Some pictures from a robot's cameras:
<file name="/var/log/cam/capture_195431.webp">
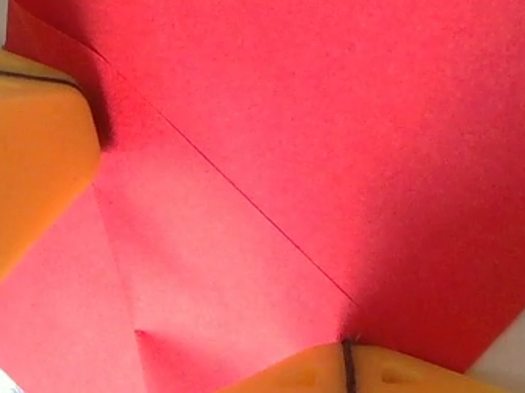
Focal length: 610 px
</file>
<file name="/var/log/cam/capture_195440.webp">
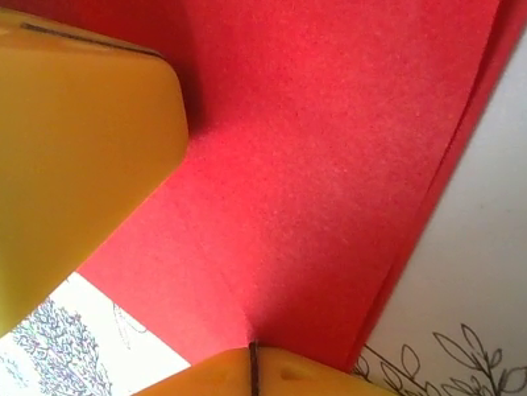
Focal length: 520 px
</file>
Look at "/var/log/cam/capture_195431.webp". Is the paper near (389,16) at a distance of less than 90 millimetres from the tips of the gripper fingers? Yes
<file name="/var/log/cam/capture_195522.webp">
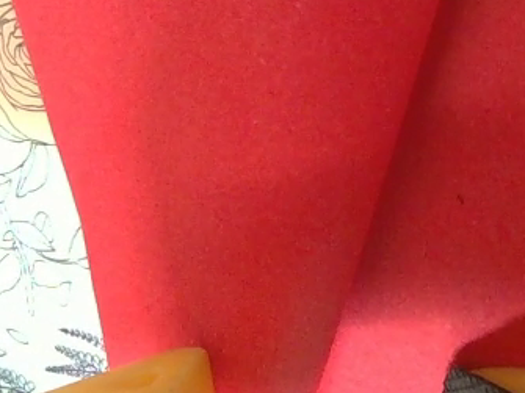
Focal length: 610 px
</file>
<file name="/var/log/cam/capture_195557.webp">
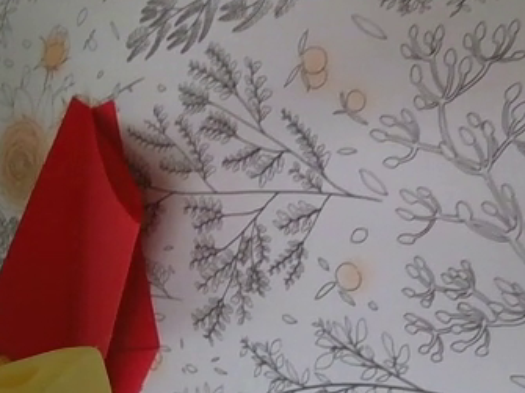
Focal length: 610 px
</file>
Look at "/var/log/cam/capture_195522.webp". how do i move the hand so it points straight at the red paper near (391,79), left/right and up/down Right by 3 millimetres and up by 50 millimetres
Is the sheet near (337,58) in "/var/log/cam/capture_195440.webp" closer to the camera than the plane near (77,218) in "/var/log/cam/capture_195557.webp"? Yes
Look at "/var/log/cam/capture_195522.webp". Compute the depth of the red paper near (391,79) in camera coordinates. About 64 millimetres
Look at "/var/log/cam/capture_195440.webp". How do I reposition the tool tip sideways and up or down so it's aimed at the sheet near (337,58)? Right by 9 millimetres and up by 58 millimetres
